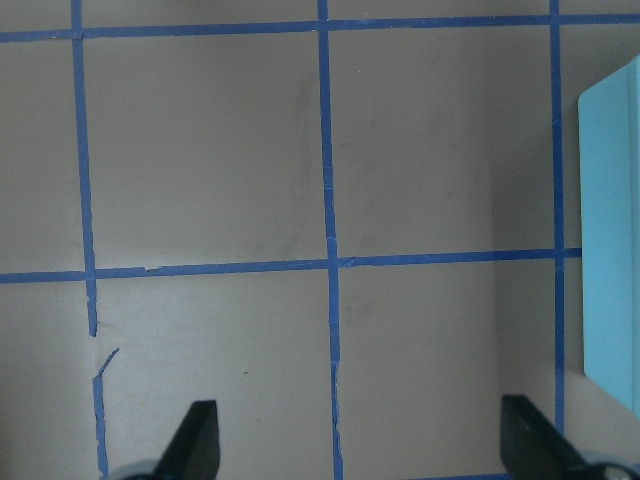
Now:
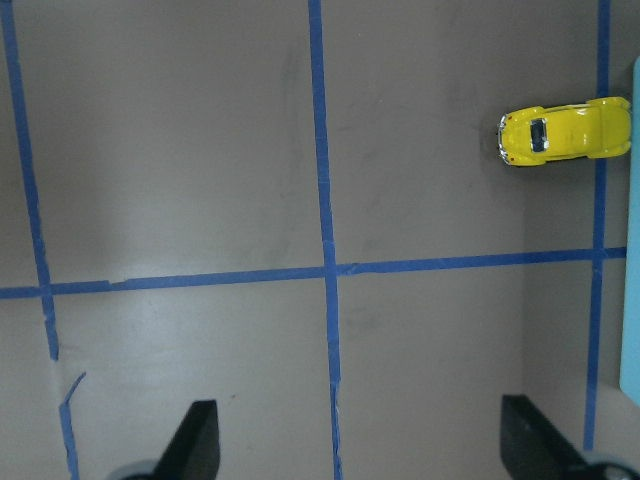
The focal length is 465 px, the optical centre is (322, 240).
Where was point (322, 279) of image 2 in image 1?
[325, 270]
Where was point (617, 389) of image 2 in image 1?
[582, 374]
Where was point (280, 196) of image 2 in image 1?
[292, 199]
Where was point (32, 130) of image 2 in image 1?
[91, 140]
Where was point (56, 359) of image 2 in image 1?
[94, 336]
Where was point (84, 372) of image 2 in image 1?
[117, 348]
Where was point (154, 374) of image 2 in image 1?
[178, 351]
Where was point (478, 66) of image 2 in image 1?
[455, 97]
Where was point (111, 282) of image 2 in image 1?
[146, 269]
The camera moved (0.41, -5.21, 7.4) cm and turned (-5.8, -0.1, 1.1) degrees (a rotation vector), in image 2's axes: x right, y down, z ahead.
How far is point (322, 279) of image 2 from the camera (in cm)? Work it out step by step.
Same point in image 1: (325, 270)
Lens distortion: small
With the camera's turn undone = (325, 270) rotated by (5.8, 0.1, -1.1) degrees = (326, 223)
Disparity in y = 223 − 279 = -56 px
Pixels from centre = 223 − 240 = -17 px
Depth = (focal length × move down − pixels from centre × move ahead) / disparity = (465 × (-5.21) − (-17) × 7.4) / (-56) = (-2422.65 − (-125.8)) / (-56) = -2296.85 / (-56) = 41.0 cm
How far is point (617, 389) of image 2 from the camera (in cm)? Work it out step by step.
Same point in image 1: (582, 374)
Lens distortion: small
With the camera's turn undone = (582, 374) rotated by (5.8, 0.1, -1.1) degrees = (579, 320)
Disparity in y = 320 − 389 = -69 px
Pixels from centre = 320 − 240 = 80 px
Depth = (focal length × move down − pixels from centre × move ahead) / disparity = (465 × (-5.21) − 80 × 7.4) / (-69) = (-2422.65 − 592) / (-69) = -3014.65 / (-69) = 43.7 cm
